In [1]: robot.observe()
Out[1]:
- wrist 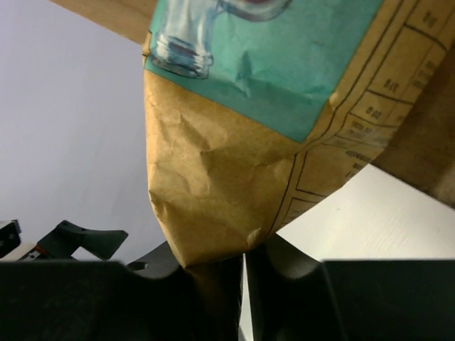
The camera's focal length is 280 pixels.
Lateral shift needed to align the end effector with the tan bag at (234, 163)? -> Roughly 0.3cm right for the tan bag at (234, 163).
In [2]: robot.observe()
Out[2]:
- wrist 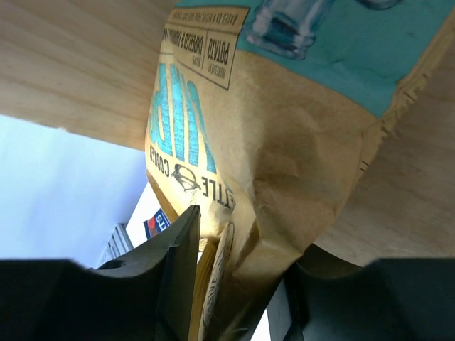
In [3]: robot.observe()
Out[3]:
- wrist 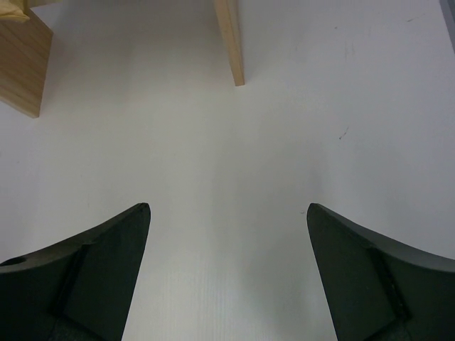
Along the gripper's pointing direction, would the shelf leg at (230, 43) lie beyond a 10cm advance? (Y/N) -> Y
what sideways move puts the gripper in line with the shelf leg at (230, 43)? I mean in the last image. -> Around 0.3cm right.
